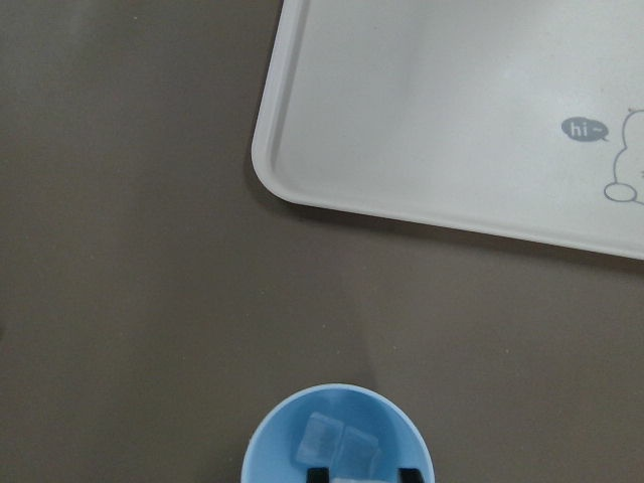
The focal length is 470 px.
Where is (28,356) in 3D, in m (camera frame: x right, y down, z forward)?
(-0.181, 0.072, 0.285)

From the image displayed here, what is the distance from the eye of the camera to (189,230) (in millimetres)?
295

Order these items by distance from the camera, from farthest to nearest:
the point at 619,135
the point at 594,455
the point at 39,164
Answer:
the point at 39,164 → the point at 619,135 → the point at 594,455

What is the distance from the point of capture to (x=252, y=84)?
1.024ft

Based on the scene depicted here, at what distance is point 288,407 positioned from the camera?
0.202 meters

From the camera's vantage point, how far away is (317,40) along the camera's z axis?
1.032 feet

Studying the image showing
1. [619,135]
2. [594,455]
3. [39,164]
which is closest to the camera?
[594,455]

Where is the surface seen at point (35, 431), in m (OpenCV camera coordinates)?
(-0.172, 0.114, 0.276)

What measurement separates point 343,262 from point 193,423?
0.129m

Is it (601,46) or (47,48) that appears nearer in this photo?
(601,46)

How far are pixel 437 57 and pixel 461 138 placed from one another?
0.058 meters

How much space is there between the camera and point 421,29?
1.023ft

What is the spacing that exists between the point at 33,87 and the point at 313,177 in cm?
20.7

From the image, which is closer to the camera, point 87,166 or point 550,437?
point 550,437

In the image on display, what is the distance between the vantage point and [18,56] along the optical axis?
327 mm

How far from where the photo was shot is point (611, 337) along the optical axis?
0.268m

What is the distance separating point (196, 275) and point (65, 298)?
84 millimetres

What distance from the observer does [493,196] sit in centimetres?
28.7

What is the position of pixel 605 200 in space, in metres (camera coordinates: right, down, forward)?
(0.171, -0.024, 0.282)

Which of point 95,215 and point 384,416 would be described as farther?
point 95,215

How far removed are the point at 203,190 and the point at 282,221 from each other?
0.182 feet

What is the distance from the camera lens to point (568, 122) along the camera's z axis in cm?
29.3

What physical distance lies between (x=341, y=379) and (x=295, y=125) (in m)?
0.163
